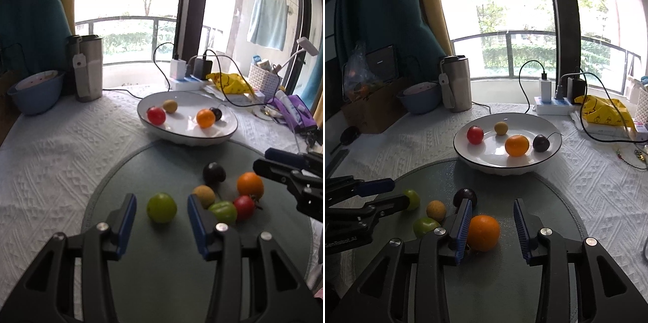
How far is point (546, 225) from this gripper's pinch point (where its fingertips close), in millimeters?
70

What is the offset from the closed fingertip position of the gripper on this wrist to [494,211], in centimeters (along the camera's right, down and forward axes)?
(0.3, 2.2, 4.4)

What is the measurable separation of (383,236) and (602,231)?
27.6 centimetres

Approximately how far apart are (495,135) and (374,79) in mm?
448

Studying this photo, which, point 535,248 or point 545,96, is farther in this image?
point 545,96

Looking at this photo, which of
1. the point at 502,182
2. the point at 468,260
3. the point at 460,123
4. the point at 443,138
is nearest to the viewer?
the point at 468,260

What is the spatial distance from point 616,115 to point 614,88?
1.906 m

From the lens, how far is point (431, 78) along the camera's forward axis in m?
0.476

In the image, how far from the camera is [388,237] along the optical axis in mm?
154

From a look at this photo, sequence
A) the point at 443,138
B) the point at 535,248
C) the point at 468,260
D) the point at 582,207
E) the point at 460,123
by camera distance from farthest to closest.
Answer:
the point at 460,123 → the point at 443,138 → the point at 582,207 → the point at 468,260 → the point at 535,248

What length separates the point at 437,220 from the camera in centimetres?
15.9

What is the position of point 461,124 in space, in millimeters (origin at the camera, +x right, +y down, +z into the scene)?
(-61, -87, 356)

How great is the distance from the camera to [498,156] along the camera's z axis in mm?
238

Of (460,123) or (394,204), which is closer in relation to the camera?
(394,204)

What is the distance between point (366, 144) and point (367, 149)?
1.71 inches

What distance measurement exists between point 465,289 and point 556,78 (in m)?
0.558

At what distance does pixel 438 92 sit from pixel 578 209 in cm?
46.4

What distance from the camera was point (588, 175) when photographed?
0.623 ft

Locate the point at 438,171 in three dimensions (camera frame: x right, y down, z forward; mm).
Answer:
(-79, 15, 240)

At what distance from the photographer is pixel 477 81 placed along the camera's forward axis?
179.0 cm

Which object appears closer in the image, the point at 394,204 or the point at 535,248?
the point at 535,248

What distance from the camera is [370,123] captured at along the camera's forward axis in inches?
14.70

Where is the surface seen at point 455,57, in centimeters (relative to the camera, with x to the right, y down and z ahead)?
(-8.4, -26.9, 32.4)

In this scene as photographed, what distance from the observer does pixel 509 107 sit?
40.6cm

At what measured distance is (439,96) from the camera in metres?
0.437

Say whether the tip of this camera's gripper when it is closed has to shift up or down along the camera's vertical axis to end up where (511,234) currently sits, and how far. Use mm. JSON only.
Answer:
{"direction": "down", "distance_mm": 40}

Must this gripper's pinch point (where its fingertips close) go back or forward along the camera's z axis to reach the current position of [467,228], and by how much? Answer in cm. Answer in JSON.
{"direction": "back", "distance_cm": 3.5}
